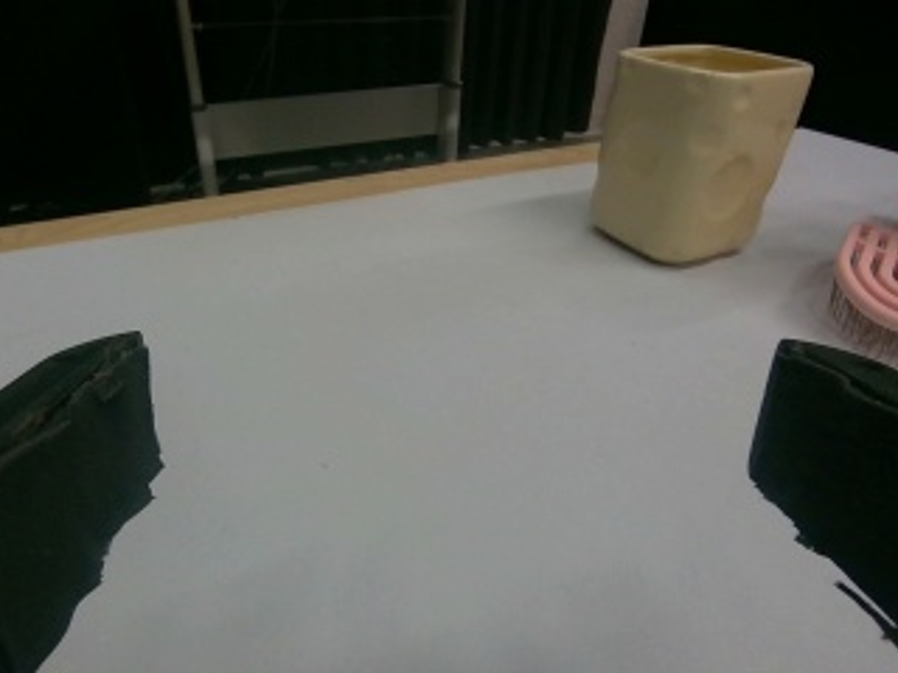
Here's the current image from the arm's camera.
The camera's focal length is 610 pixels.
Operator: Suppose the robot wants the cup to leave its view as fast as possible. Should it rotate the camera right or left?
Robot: left
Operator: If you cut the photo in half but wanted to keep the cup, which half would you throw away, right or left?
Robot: left
